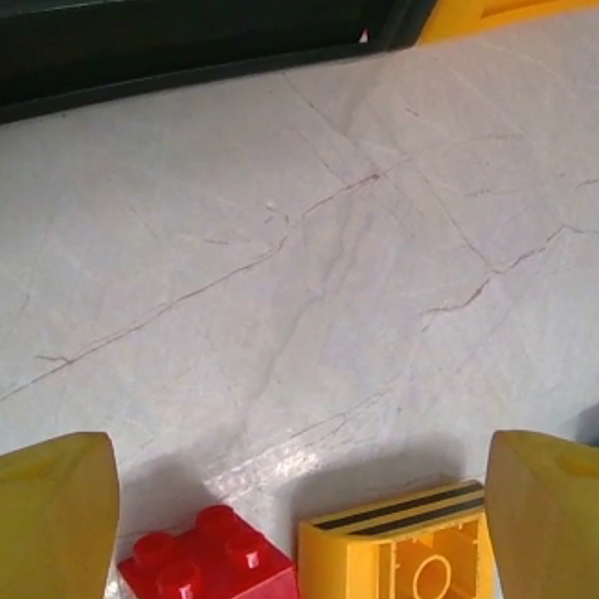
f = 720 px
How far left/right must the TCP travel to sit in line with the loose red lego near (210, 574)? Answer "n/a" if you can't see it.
That's 0.019 meters left.

